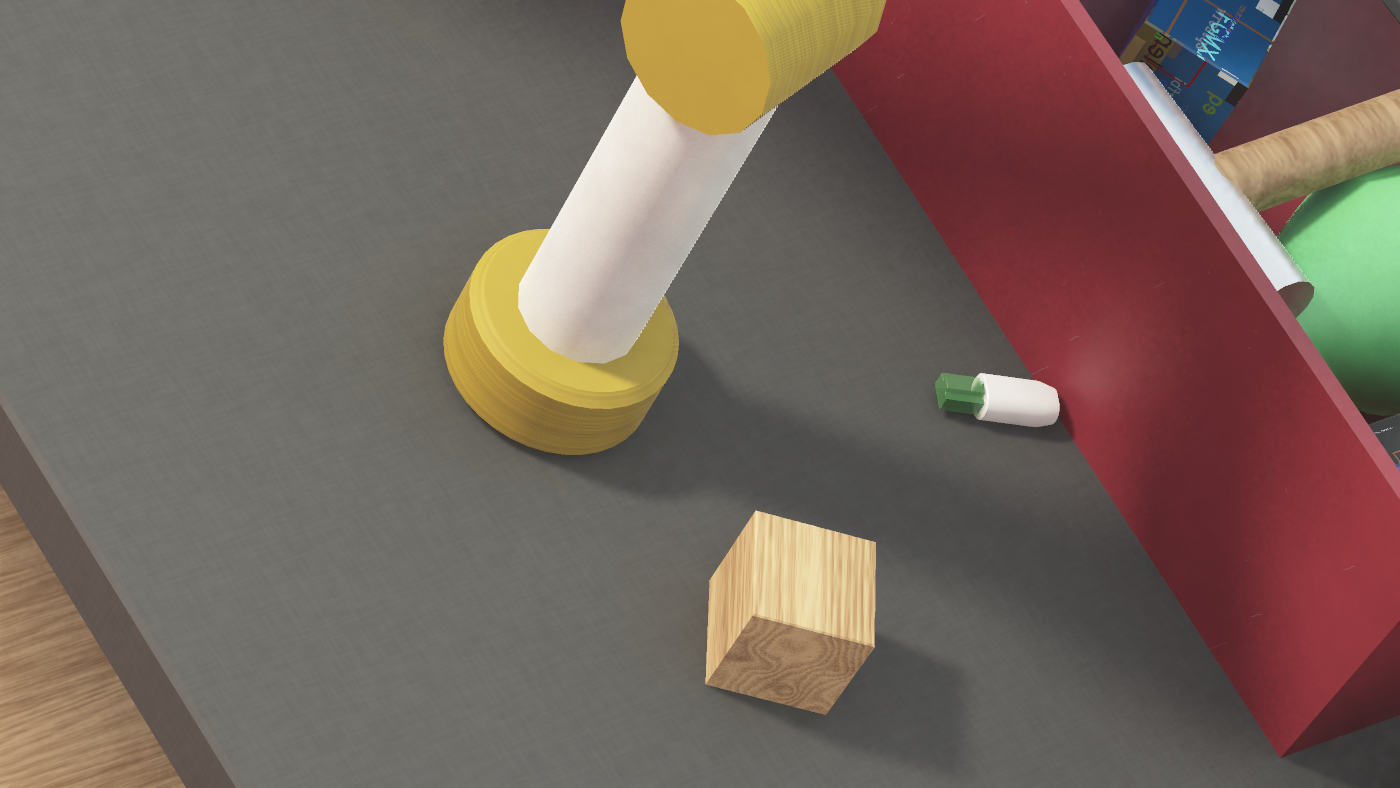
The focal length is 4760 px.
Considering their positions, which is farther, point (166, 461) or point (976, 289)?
point (976, 289)

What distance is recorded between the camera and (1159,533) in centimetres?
167.4

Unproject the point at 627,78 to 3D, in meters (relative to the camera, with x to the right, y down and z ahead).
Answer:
(-0.026, -0.114, 1.725)

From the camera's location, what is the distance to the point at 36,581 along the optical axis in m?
2.49

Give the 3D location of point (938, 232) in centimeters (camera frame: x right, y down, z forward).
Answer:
(8.7, -5.9, 173.8)

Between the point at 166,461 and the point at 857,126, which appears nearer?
the point at 166,461

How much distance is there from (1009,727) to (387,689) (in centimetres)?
22.3

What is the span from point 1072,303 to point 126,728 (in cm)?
90.6

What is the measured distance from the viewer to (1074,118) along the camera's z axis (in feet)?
5.45

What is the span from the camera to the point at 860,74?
175.4 centimetres

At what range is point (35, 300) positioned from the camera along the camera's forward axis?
1.56 m

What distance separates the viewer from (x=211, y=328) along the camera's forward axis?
1585 mm

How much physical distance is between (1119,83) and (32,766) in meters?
0.97

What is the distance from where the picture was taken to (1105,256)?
1665mm

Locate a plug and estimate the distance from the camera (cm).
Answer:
(999,399), 168.2 cm

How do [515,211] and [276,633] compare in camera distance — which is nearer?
[276,633]

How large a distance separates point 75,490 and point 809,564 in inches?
9.46

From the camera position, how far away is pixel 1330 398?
1.59m
